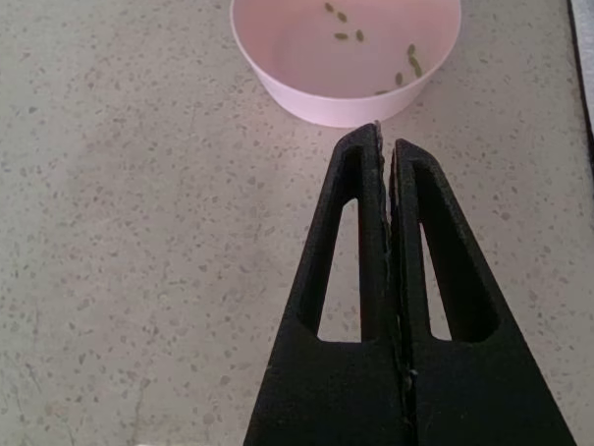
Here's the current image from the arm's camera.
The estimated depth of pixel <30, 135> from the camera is 0.340 meters.
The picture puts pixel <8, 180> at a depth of 0.329 meters.
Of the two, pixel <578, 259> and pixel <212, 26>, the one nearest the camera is pixel <578, 259>.
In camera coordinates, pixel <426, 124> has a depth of 0.338 meters.
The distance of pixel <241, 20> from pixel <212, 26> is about 0.056 meters.
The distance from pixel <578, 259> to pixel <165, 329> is 0.198 meters.
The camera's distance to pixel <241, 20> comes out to 0.318 meters.
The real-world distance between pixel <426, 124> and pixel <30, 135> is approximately 0.211 meters.
